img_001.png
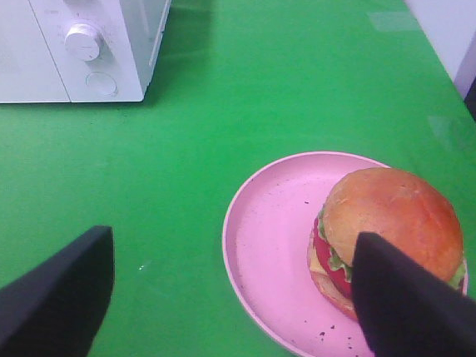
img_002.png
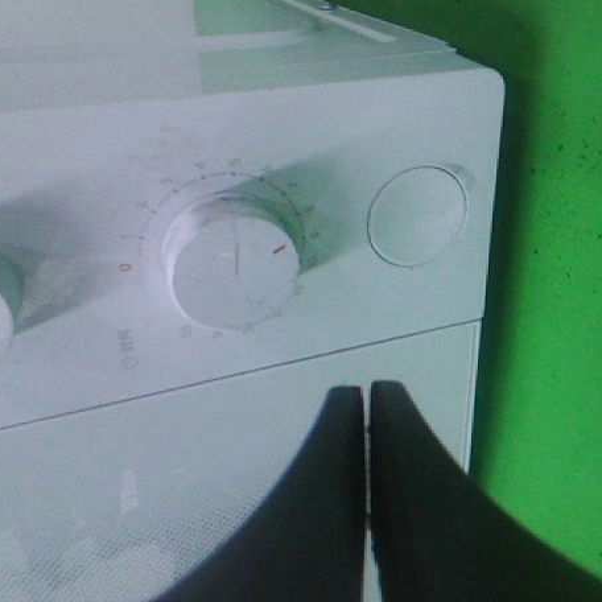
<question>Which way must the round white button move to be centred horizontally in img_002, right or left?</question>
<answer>left</answer>
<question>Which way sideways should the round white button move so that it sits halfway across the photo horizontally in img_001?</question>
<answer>right</answer>
